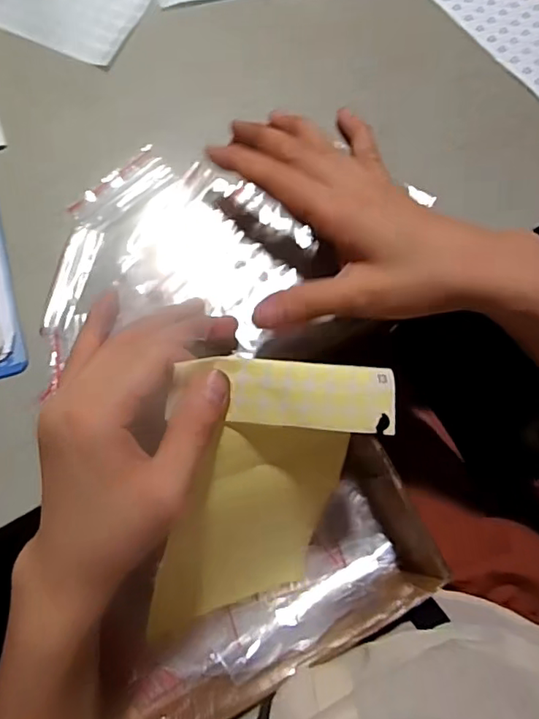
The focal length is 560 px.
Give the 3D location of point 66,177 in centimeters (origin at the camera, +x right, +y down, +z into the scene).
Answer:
(-13.7, -12.2, 36.2)

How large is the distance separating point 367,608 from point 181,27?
0.435 meters

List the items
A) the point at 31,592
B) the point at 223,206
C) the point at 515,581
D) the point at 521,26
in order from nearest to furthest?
1. the point at 31,592
2. the point at 223,206
3. the point at 521,26
4. the point at 515,581

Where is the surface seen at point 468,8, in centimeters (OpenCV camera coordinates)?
(14.5, -25.5, 39.6)

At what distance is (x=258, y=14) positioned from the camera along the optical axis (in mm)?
388

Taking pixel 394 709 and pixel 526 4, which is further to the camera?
pixel 526 4

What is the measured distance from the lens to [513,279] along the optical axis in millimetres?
289

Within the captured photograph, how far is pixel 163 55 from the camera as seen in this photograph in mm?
382

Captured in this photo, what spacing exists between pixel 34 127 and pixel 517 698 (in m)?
0.427

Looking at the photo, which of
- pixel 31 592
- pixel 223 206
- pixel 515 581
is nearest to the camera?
pixel 31 592

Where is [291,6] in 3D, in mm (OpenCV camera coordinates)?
(16, -258, 393)

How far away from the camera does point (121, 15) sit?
0.377m

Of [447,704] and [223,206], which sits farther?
[223,206]

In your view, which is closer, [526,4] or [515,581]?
[526,4]

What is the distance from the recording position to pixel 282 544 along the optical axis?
1.343ft

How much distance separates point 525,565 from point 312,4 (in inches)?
17.56

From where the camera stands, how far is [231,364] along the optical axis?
0.950 ft

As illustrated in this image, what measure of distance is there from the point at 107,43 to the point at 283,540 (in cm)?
37.0

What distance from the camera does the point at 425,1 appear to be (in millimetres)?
394

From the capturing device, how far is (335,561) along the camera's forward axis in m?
0.445

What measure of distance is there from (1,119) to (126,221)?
0.369 ft

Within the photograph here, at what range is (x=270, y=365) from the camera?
0.978 ft

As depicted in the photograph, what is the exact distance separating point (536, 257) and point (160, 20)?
11.78 inches
